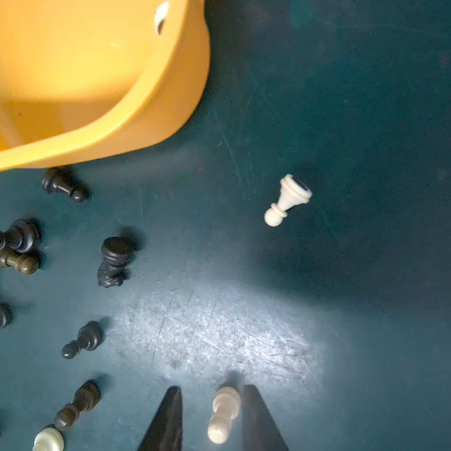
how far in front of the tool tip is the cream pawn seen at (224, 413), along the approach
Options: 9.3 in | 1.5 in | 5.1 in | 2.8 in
1.5 in
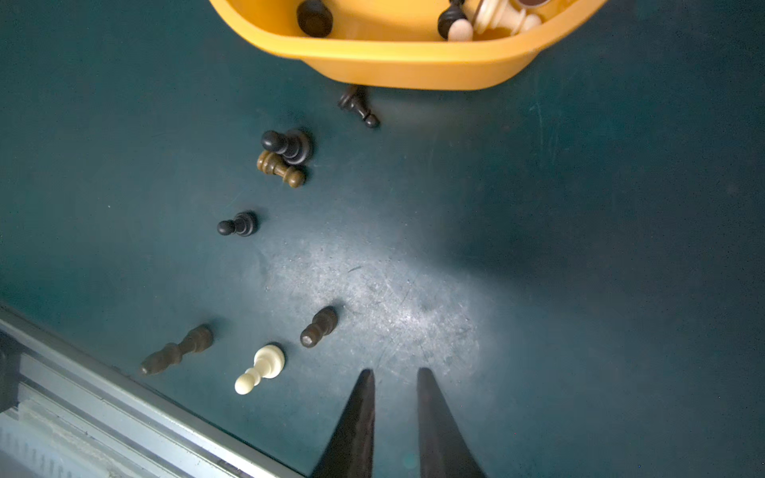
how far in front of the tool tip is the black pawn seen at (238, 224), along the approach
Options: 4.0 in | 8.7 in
4.0 in
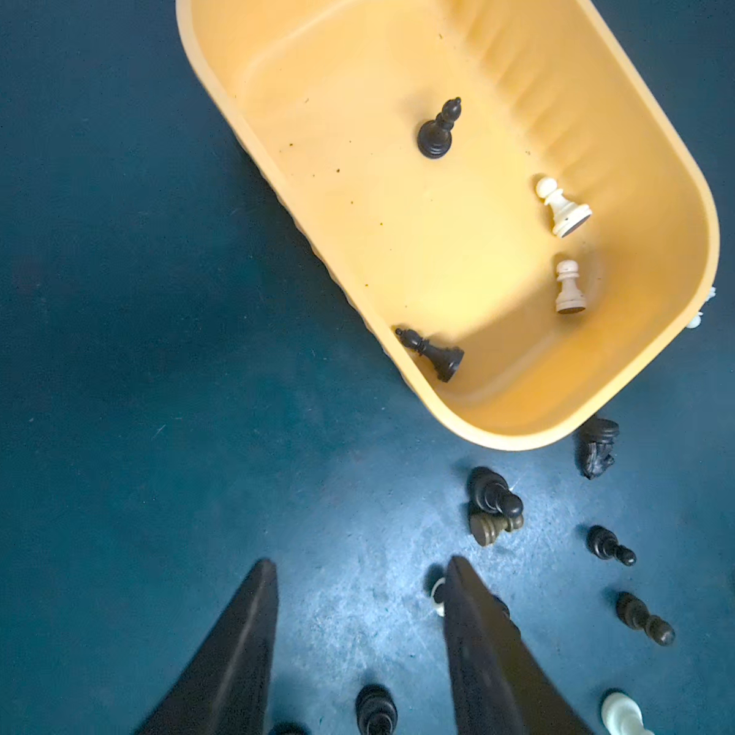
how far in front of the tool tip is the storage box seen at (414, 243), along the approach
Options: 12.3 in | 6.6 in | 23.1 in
6.6 in
